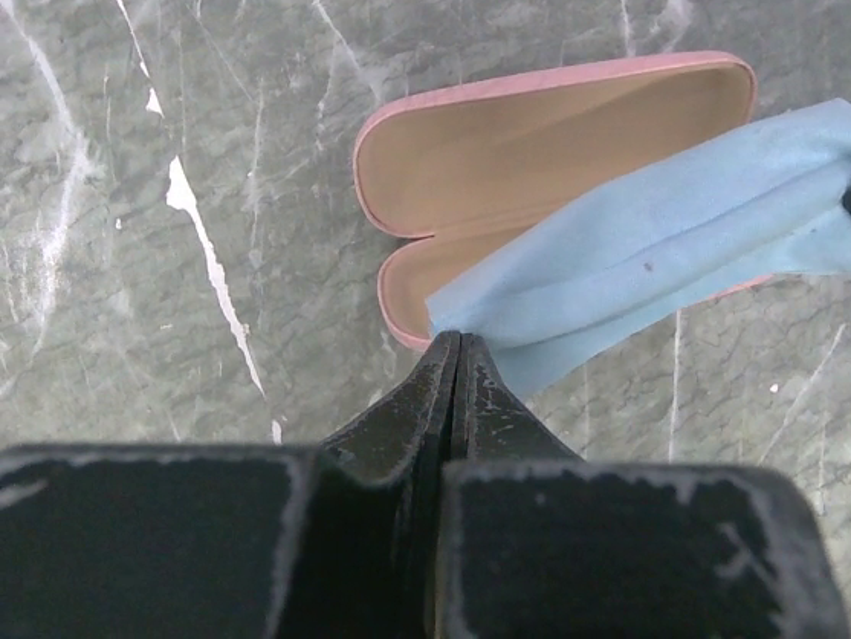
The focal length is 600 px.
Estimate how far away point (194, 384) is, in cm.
23.7
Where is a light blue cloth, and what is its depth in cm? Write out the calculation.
Pixel: (741, 207)
Edges: (433, 329), (846, 190)
Size in pixels = √((846 - 433)² + (329 - 190)²) = 436 px
True size ≈ 11.8 cm
Depth = focal length × true size / size in pixels = 600 × 11.8 / 436 = 16.2 cm
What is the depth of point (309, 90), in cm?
24.9
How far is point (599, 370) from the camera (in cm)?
26.2
